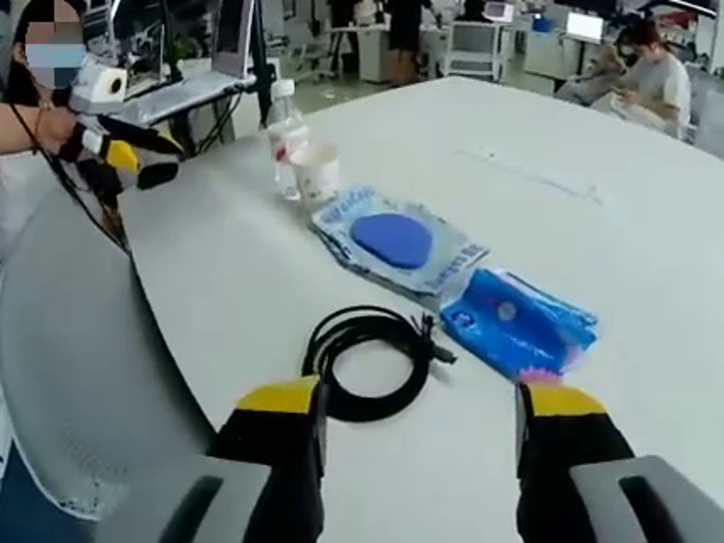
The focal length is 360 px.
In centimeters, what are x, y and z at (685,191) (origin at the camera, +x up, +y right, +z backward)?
(13.5, 61.8, -46.4)

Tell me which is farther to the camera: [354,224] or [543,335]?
[354,224]

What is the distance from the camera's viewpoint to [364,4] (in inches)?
177.32

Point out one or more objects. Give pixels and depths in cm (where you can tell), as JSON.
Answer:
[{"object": "packet", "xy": [394, 241], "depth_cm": 42.0}, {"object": "wrapper", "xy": [520, 318], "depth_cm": 30.3}, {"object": "cable", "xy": [372, 361]}]

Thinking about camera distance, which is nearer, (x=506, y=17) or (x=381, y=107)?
(x=381, y=107)

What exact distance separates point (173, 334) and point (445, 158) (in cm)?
51.9

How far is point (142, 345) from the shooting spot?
341mm

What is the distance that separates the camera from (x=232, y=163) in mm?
671

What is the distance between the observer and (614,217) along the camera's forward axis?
429 mm

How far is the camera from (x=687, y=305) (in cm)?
28.9

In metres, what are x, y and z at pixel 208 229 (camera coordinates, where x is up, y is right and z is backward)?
(0.056, -0.231, -0.498)

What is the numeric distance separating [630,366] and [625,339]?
3.4cm

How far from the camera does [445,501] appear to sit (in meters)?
0.212

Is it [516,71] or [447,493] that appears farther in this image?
[516,71]

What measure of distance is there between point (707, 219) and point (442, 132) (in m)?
0.573

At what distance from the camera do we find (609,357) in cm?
27.2

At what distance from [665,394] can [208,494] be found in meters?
0.353

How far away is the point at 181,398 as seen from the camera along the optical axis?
0.301 metres
